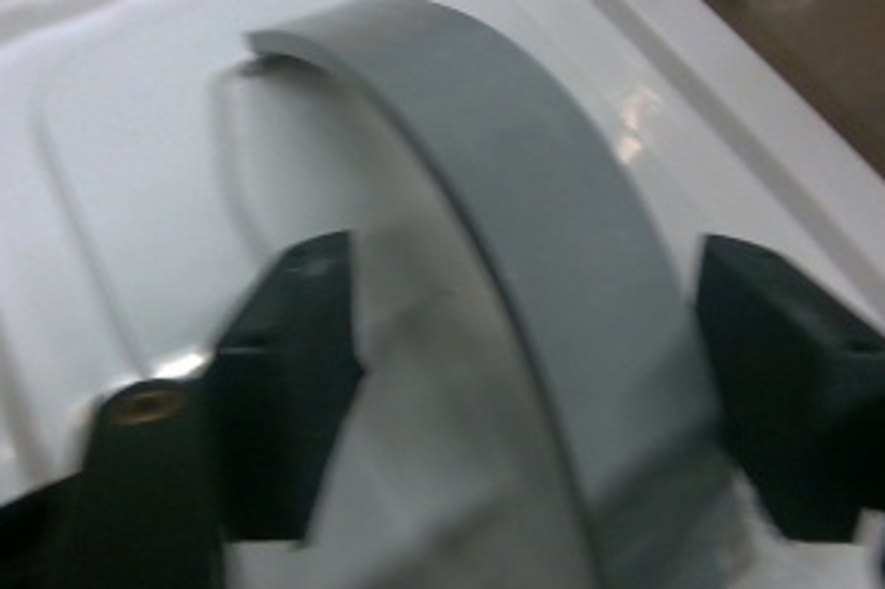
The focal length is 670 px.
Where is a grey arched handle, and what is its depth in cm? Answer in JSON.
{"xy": [498, 129], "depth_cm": 8.2}
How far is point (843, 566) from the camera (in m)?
0.099
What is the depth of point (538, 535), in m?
0.108
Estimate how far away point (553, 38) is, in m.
0.156
